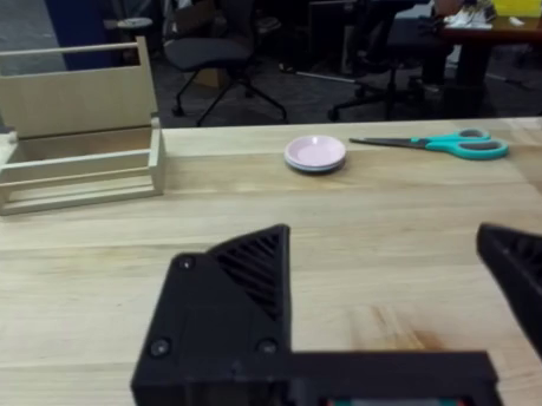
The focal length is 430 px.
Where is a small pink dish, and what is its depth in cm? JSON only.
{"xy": [317, 155], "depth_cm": 57.0}
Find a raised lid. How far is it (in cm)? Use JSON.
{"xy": [76, 100], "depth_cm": 55.3}
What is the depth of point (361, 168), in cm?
54.6
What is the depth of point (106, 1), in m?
2.752
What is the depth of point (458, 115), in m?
1.695
